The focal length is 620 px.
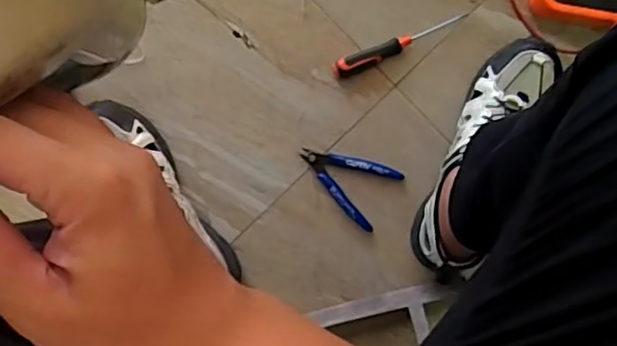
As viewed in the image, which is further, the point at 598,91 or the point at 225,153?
the point at 225,153

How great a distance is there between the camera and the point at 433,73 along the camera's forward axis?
2.408 feet

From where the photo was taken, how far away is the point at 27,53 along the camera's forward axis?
220 millimetres

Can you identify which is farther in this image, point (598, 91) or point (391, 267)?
point (391, 267)

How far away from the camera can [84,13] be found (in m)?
0.242

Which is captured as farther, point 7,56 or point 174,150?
point 174,150

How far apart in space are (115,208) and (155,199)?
1.9cm

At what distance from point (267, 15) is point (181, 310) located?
1.887 feet

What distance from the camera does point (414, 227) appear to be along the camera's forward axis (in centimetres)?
71.8

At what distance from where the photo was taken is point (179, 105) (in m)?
0.770

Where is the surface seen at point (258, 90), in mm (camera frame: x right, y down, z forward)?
(-60, -101, 749)

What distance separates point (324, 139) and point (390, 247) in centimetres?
15.3

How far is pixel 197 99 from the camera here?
0.763 m

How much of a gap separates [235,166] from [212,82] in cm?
10.6

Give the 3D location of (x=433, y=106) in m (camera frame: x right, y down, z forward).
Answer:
(0.149, -0.080, 0.737)

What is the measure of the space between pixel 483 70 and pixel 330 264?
0.293 metres

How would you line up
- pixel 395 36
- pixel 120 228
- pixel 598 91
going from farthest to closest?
pixel 395 36 → pixel 598 91 → pixel 120 228

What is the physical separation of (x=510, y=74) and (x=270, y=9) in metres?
0.288

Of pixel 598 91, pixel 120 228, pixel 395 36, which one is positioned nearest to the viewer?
pixel 120 228

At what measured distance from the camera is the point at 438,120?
73.7 centimetres

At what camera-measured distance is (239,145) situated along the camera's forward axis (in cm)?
75.7

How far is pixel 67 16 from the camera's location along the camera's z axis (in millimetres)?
232

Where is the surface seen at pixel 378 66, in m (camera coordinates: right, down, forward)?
(0.083, -0.126, 0.733)
